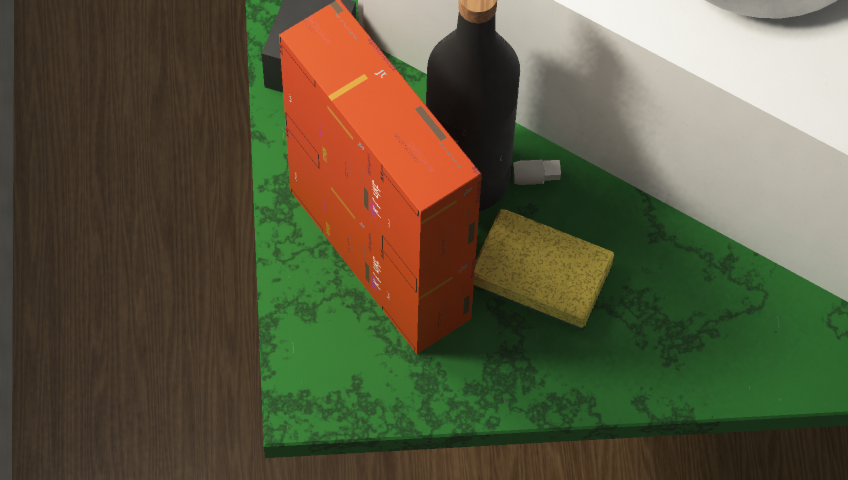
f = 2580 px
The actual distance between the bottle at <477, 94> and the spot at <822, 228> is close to 0.3 m.
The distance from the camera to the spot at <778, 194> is 2.1 m.
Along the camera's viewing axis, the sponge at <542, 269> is 2.2 m out.
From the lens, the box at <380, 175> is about 2.0 m away.
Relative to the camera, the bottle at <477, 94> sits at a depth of 2.1 m.
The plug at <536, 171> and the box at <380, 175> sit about 0.3 m from each other.
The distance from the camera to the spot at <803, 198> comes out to 2.1 m.
